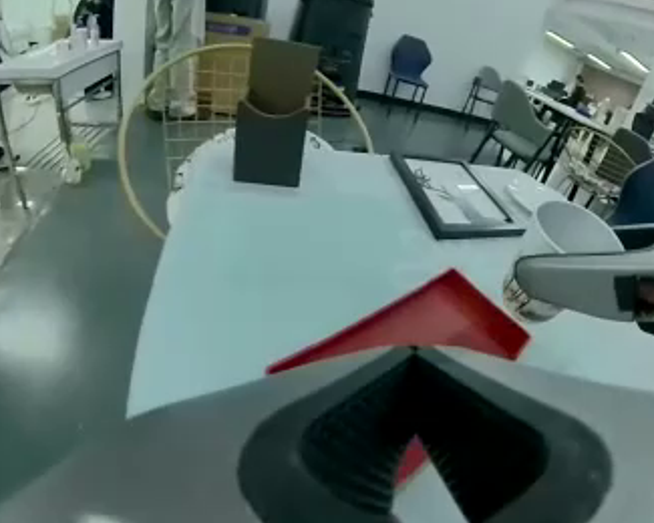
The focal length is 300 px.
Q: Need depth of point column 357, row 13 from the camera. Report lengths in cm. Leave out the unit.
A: 178.4
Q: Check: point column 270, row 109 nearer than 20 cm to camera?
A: Nope
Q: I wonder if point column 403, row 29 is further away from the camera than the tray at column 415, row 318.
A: Yep
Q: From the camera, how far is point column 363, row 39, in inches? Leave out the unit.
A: 76.3
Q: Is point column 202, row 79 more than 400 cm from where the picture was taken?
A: Nope
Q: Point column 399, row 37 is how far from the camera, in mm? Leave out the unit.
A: 2407
